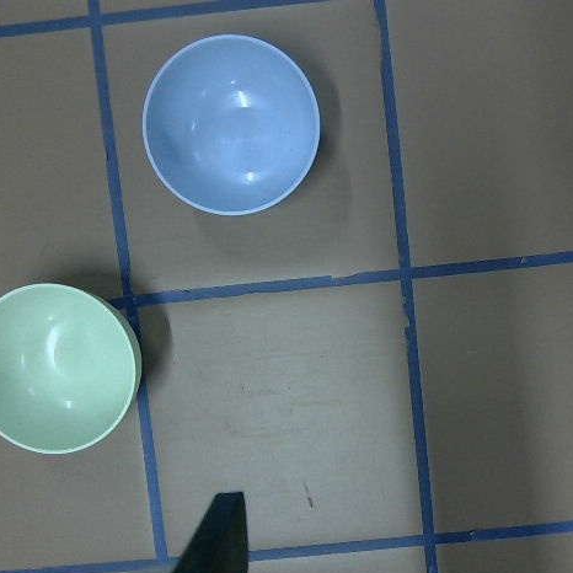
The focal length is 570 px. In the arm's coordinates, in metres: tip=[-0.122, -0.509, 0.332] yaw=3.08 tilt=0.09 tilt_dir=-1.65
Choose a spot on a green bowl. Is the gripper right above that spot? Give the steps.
Green bowl: pixel (57, 369)
Spot straight below the gripper: (389, 353)
Gap right in the picture ≈ -0.289 m
Gap up in the picture ≈ -0.007 m
Picture right, in the arm's axes = (cos(yaw), sin(yaw)) = (cos(3.08), sin(3.08)) = (-0.998, 0.062)
Picture up, in the arm's axes = (-sin(yaw), cos(yaw)) = (-0.062, -0.998)
Move = gap right · picture right + gap up · picture up = -0.289 · (-0.998, 0.062) + (-0.007) · (-0.062, -0.998) = (0.289, -0.011) m
Goal = tip + move = (-0.122, -0.509) + (0.289, -0.011) = (0.167, -0.520) m
Length of the move = √(0.289² + (-0.011)²) = 0.289 m
Lined up (within 0.02 m)? 0.289 ≥ 0.02, so no
